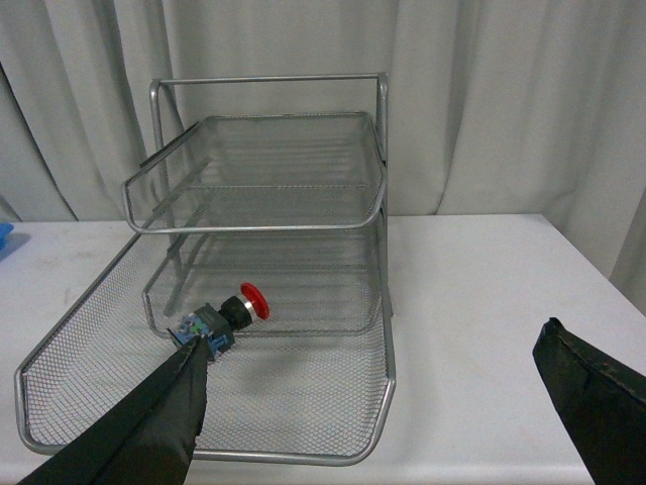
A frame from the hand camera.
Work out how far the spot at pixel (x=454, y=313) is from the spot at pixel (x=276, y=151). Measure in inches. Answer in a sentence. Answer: Taking depth into account, the spot at pixel (x=454, y=313) and the spot at pixel (x=276, y=151) are 14.1 in apart.
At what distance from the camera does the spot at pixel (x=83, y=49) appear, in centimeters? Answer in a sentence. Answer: The camera is separated from the spot at pixel (x=83, y=49) by 54.1 cm.
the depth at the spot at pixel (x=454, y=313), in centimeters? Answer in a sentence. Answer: The spot at pixel (x=454, y=313) appears at a camera distance of 48.5 cm.
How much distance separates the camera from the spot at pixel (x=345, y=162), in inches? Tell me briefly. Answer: The depth of the spot at pixel (x=345, y=162) is 25.4 in.
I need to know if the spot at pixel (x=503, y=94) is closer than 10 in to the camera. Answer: no
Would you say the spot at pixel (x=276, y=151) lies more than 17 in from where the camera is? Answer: yes
